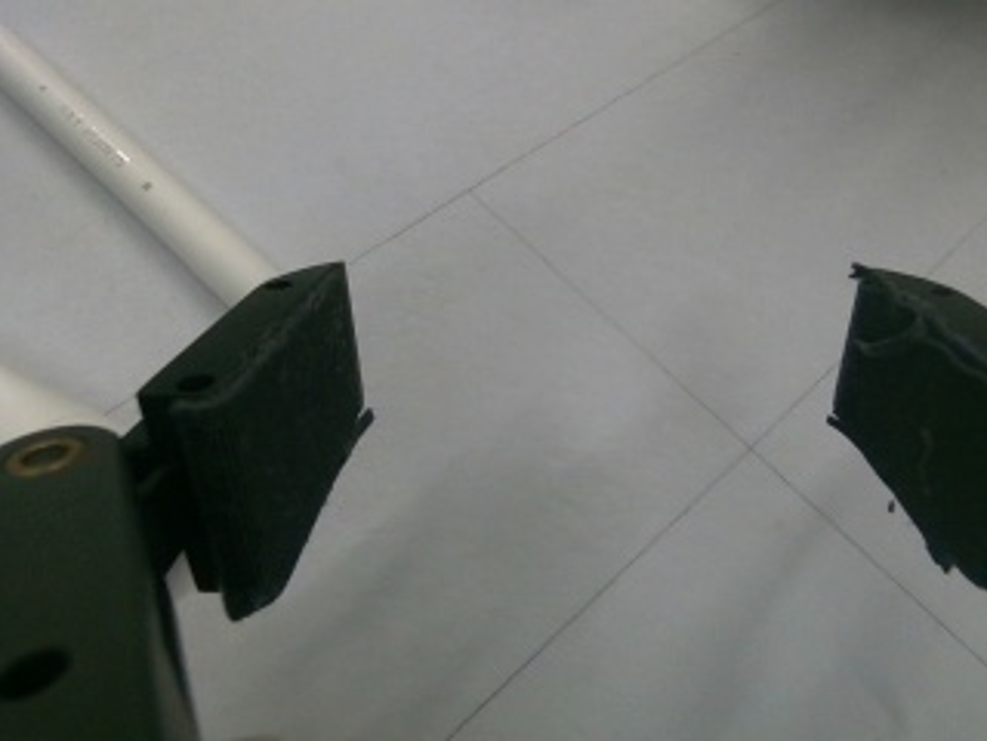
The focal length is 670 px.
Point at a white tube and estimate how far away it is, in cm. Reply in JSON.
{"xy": [189, 226], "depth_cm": 14.6}
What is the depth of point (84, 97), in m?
0.168
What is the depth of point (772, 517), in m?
0.130
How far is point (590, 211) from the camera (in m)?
0.166
